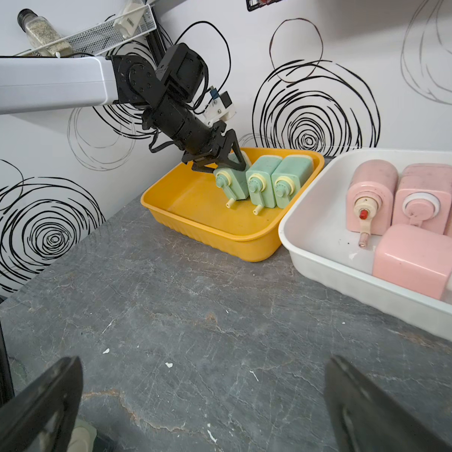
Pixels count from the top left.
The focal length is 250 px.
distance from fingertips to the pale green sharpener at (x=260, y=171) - 42 centimetres
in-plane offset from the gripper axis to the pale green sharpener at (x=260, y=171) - 11 centimetres right; 4 centimetres down
